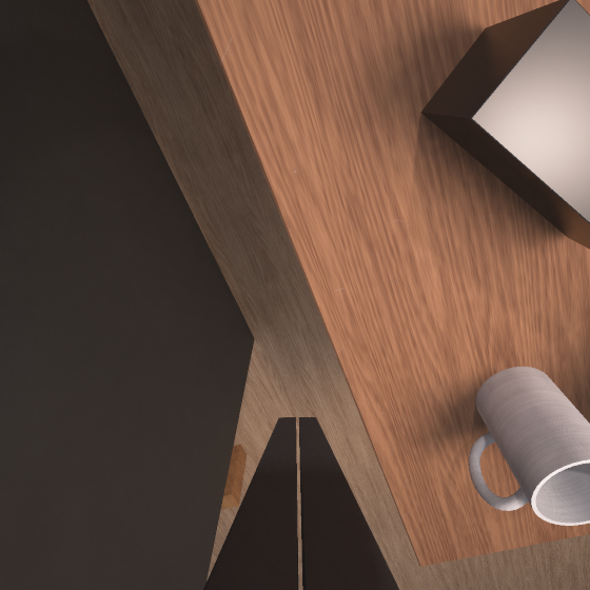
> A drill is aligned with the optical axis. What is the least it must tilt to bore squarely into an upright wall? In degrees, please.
64
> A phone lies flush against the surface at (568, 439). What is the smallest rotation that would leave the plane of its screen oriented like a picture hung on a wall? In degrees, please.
0
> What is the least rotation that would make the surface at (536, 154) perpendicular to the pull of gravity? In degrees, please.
0
